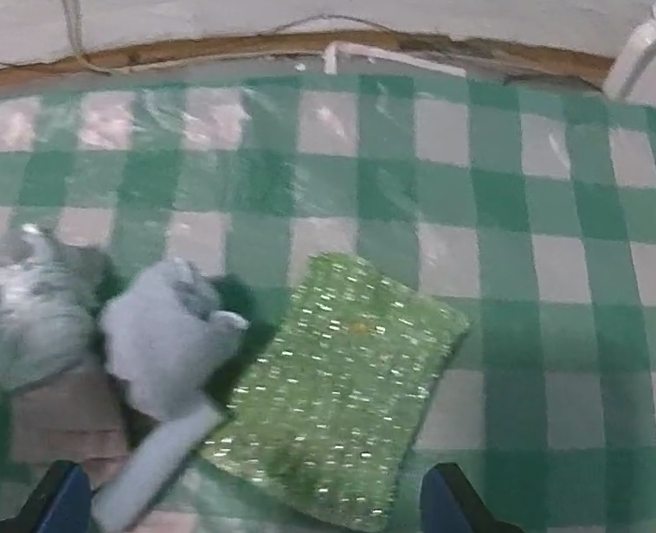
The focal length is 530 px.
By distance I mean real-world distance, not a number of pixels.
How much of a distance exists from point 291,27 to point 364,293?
2.358 ft

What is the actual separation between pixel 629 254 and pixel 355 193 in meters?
0.151

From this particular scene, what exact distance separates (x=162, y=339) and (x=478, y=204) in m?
0.169

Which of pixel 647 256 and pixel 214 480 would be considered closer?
pixel 214 480

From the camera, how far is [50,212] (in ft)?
0.827

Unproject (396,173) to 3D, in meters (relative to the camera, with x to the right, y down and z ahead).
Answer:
(0.035, -0.047, 0.267)

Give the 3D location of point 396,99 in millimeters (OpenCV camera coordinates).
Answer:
(38, -90, 276)

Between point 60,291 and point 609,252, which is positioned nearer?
point 60,291

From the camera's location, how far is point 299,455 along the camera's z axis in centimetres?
20.1

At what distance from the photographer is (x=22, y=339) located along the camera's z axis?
0.181 metres

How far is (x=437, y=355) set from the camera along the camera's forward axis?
22.4 cm

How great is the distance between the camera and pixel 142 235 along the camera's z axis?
250 mm

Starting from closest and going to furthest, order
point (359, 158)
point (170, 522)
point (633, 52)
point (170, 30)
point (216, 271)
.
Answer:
1. point (170, 522)
2. point (216, 271)
3. point (359, 158)
4. point (633, 52)
5. point (170, 30)

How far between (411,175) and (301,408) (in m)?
0.130

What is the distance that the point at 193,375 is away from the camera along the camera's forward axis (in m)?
0.187

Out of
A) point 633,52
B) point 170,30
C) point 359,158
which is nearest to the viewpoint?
point 359,158

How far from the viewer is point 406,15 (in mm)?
801

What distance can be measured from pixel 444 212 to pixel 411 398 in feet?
0.316

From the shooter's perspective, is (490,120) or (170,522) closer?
(170,522)

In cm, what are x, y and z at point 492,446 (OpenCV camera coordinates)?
(7.3, 7.5, 21.4)

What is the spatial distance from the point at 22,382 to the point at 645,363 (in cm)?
28.1

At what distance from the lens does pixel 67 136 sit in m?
0.266

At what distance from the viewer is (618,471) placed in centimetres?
20.6
